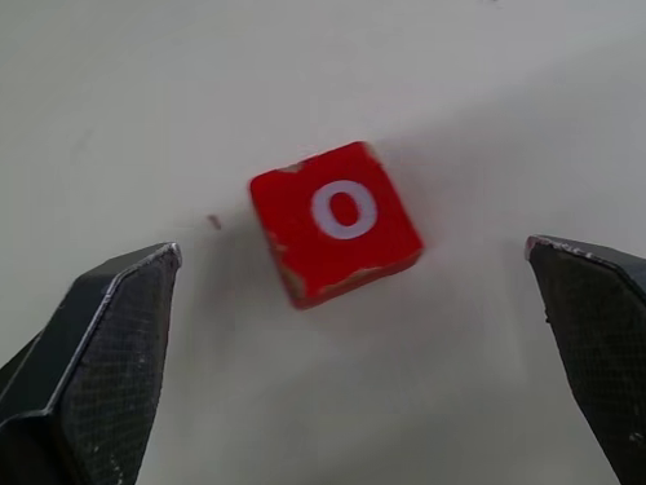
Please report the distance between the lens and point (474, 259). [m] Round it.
0.11
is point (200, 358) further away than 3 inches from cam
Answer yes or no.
Yes
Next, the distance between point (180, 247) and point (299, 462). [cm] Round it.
5
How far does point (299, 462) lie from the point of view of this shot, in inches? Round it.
4
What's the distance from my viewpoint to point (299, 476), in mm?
98
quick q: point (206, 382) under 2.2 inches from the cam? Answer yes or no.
No
